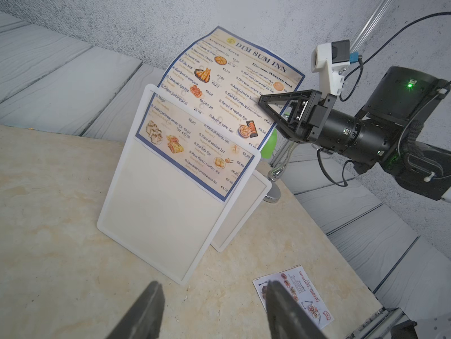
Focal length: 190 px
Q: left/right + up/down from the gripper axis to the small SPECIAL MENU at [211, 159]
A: 0.004 meters right / 0.029 meters down
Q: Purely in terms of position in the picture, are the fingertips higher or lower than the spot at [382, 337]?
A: Higher
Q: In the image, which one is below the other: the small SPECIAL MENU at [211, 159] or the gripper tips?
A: The gripper tips
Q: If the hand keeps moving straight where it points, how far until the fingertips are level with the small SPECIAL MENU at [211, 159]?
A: About 0.237 meters
